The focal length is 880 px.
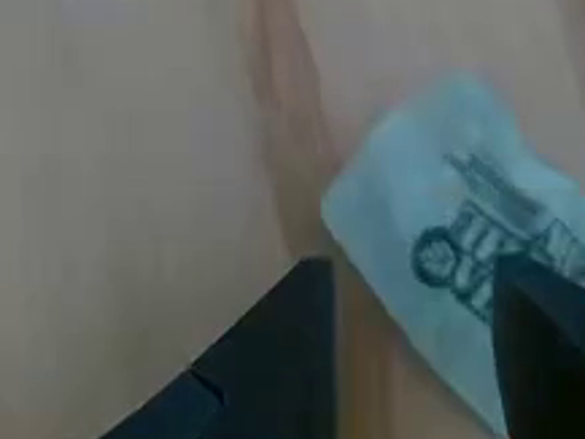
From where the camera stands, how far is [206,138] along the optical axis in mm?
122

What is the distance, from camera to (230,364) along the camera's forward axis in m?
0.077

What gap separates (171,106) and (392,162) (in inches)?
1.26

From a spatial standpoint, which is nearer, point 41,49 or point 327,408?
point 327,408

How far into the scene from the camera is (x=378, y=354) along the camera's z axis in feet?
0.400

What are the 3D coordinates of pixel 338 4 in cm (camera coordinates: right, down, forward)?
(0.7, -3.2, 12.5)

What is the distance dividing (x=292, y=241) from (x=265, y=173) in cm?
1.0

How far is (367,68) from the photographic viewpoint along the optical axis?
0.410ft

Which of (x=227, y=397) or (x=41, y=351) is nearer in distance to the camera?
(x=227, y=397)

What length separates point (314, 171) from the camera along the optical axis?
123 mm

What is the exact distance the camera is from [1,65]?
4.75 inches

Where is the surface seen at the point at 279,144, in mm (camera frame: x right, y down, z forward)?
(-2, -11, 123)

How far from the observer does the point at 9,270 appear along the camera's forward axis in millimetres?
119

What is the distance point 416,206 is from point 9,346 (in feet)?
0.188

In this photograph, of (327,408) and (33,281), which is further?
(33,281)

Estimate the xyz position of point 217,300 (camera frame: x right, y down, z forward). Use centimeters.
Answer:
(-1.0, 1.1, 12.1)

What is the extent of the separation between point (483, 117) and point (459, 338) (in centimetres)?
3.1

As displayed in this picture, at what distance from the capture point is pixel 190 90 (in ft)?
0.402

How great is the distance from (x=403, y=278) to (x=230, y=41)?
1.63 inches

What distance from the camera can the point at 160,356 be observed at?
0.392ft

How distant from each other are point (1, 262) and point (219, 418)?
61 mm
